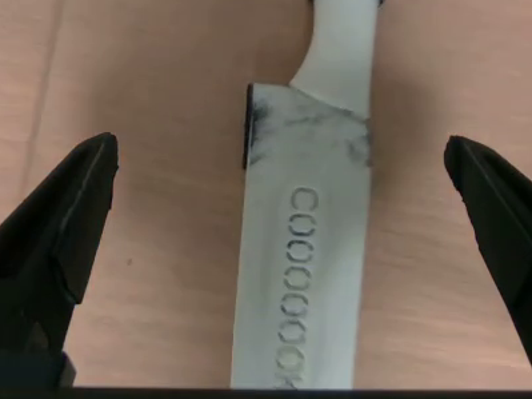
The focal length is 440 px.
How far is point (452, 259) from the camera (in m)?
0.164
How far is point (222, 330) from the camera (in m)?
0.155
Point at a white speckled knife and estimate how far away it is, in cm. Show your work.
Pixel: (306, 120)
Opposite edges: (245, 147), (369, 158)
Size in the image = sqrt((369 - 245)**2 + (158 - 147)**2) = 124 px
True size ~ 4.3 cm
Depth = focal length * true size / size in the image = 440 * 4.3 / 124 = 15.3 cm
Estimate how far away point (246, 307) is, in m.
0.149
